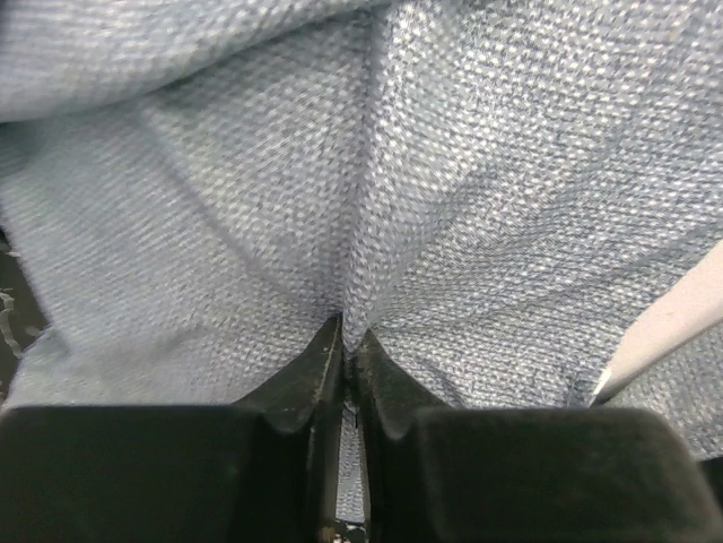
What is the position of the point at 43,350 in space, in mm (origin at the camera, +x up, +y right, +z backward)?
(-30, -124, -176)

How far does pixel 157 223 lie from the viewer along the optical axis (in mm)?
137

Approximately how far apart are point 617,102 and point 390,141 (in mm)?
62

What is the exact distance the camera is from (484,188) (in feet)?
0.403

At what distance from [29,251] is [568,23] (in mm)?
178

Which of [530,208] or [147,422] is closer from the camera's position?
[147,422]

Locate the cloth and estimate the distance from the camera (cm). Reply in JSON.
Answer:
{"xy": [346, 337], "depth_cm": 12.9}

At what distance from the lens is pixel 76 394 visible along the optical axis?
17.7 cm

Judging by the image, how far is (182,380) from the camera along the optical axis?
164 mm

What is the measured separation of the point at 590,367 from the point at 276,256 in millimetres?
111

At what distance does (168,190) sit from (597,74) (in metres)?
0.122

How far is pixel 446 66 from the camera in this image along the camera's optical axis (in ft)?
0.363

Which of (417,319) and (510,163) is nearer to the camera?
(510,163)

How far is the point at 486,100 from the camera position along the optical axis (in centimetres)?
11.6

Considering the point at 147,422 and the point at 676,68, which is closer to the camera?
the point at 147,422

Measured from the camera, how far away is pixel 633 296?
14.1 centimetres

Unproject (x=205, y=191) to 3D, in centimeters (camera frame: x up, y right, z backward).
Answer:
(2.4, -4.2, -12.6)

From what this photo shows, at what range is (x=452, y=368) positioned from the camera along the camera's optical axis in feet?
0.490
